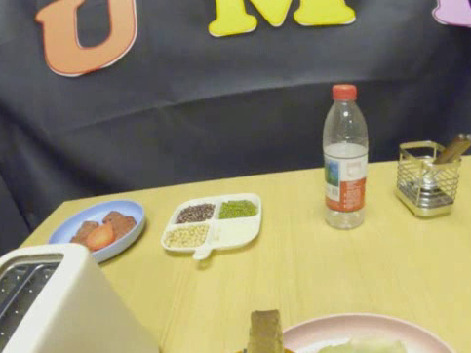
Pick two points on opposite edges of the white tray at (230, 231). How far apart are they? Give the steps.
Physical size ~ 16.7 cm
Edges: (162, 233), (261, 221)
Size in the image = sqrt((261 - 162)**2 + (233 - 221)**2) = 100 px
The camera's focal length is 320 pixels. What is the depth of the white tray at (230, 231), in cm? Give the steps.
Distance from the camera = focal length * physical size / size in the image = 320 * 16.7 / 100 = 53.4 cm
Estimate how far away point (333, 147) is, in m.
0.415
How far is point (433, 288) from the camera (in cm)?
33.9
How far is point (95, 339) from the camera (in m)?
0.180
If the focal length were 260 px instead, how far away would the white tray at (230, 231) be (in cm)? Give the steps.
Distance from the camera = focal length * physical size / size in the image = 260 * 16.7 / 100 = 43.4 cm
